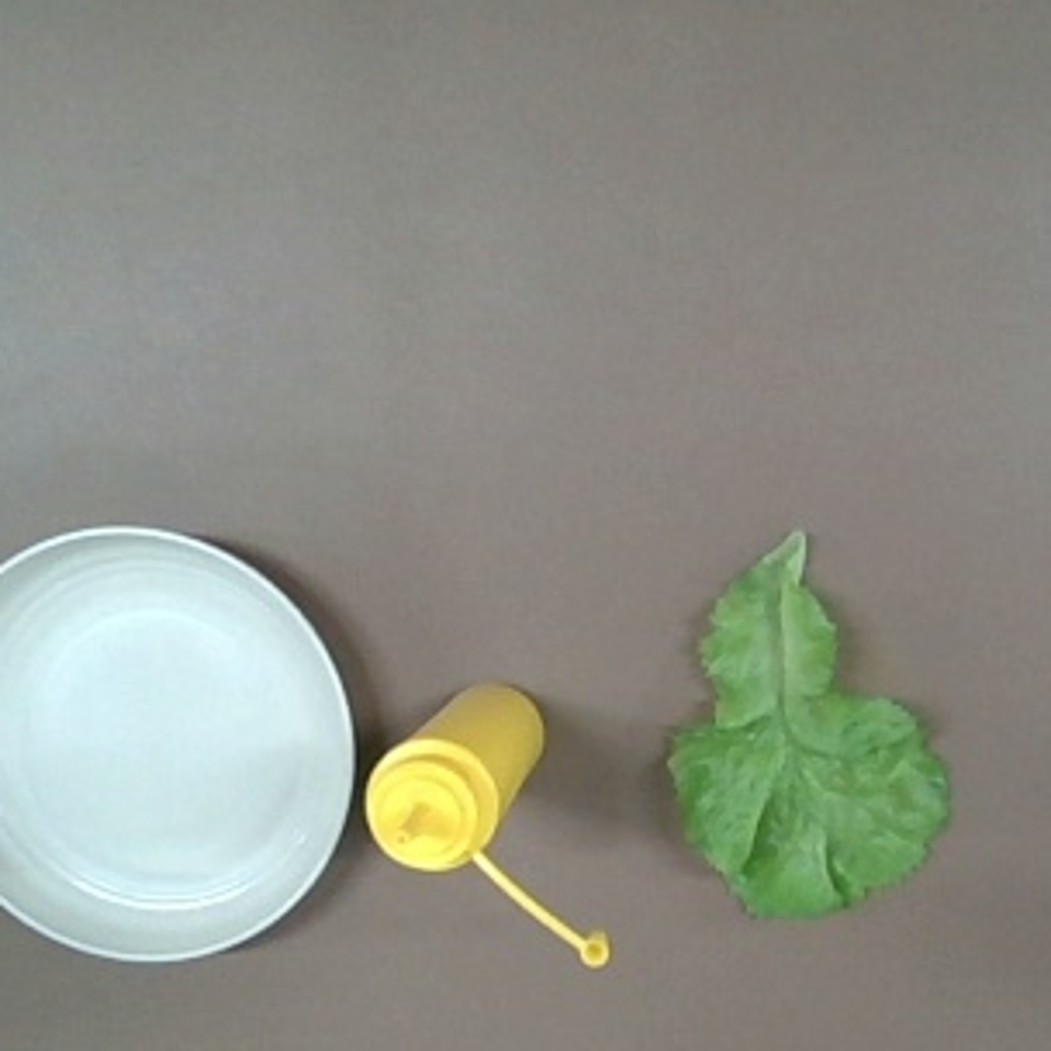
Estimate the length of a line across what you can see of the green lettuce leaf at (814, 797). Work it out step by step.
Actual span: about 13.9 cm
Endpoints: (708, 627), (873, 891)
Span in pixels = sqrt((873 - 708)^2 + (891 - 627)^2) = 311 px
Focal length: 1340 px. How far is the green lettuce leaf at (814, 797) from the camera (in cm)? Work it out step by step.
Depth = focal length * actual span / span in pixels = 1340 * 13.9 / 311 = 59.9 cm
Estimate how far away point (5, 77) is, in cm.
58.6
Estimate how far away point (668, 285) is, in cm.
58.3
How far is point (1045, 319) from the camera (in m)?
0.577
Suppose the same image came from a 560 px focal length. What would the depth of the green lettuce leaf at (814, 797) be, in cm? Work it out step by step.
Depth = focal length * actual span / span in pixels = 560 * 13.9 / 311 = 25.0 cm
